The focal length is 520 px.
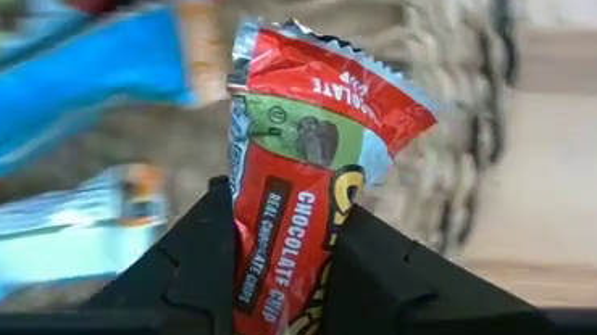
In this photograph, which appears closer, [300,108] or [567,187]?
[300,108]

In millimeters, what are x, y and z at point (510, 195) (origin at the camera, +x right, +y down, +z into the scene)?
(63, 8, 170)

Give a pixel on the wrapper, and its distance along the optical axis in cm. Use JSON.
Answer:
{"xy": [276, 252], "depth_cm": 8.2}

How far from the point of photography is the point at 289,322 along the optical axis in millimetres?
85

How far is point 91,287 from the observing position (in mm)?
181

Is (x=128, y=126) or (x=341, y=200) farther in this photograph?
(x=128, y=126)

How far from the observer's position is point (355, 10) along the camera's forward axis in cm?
14.8

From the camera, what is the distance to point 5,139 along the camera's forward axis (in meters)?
0.140

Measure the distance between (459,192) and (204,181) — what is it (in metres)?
0.078

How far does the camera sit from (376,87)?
8.3cm

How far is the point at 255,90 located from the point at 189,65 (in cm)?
6.2

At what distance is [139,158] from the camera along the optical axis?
16.5cm

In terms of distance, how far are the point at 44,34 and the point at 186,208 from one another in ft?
0.236

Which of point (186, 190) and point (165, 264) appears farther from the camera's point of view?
point (186, 190)

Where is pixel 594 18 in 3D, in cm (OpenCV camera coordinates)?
(8.0, -4.1, 15.0)

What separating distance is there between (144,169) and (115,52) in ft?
0.150

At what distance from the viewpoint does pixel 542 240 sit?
0.175m

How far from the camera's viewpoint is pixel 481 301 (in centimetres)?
6.6
